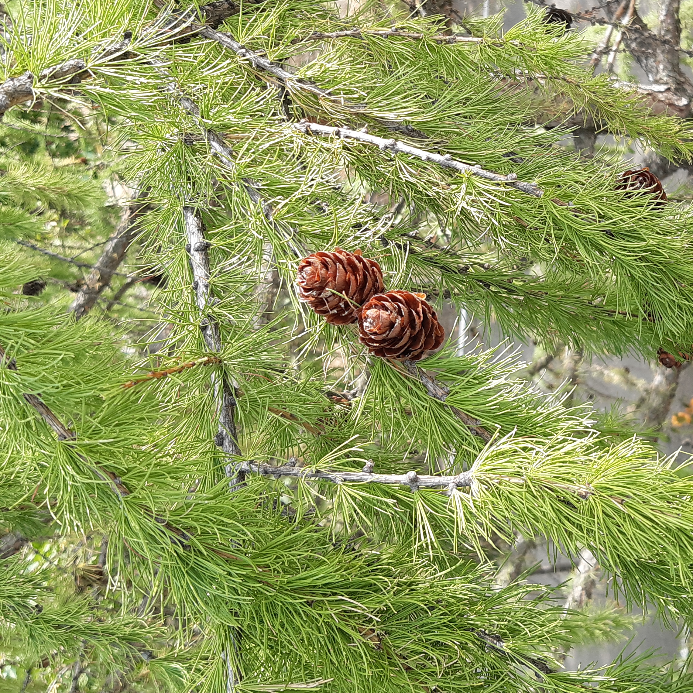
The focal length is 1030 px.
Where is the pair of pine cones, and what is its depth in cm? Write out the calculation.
Position in the image: (368, 306)
Endpoints: (300, 262), (438, 349)
Apparent span = √((438 − 300)² + (349 − 262)²) = 163 px
Physical span ≈ 5.1 cm
Distance = focal length × physical span / apparent span = 1030 × 5.1 / 163 = 32.2 cm
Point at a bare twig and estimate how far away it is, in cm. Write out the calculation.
Position in the image: (210, 336)
Endpoints: (188, 205), (235, 482)
Apparent span = √((235 − 188)² + (482 − 205)²) = 281 px
Physical span ≈ 10.0 cm
Distance = focal length × physical span / apparent span = 1030 × 10.0 / 281 = 36.7 cm
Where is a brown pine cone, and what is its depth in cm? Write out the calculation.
Position in the image: (401, 327)
Endpoints: (359, 315), (443, 336)
Apparent span = √((443 − 359)² + (336 − 315)²) = 87 px
Physical span ≈ 2.7 cm
Distance = focal length × physical span / apparent span = 1030 × 2.7 / 87 = 32.0 cm
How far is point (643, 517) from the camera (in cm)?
27.0
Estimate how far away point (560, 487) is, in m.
0.269
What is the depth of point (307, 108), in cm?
36.9
